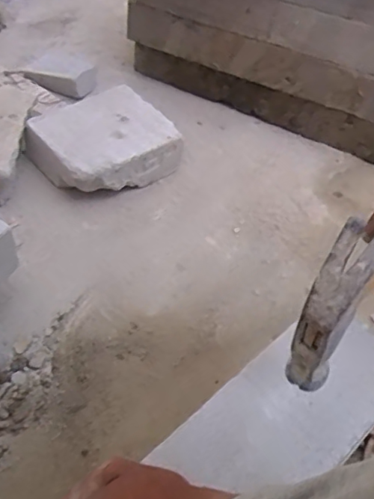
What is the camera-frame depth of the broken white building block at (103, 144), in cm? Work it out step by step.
Edges: (25, 139), (183, 139)
Real span across the view ≈ 25.6 cm
Span in pixels = 183 − 25 = 158 px
Focal length ≈ 520 px
Distance from the camera = focal length × real span ÷ span in pixels = 520 × 25.6 ÷ 158 = 84.3 cm
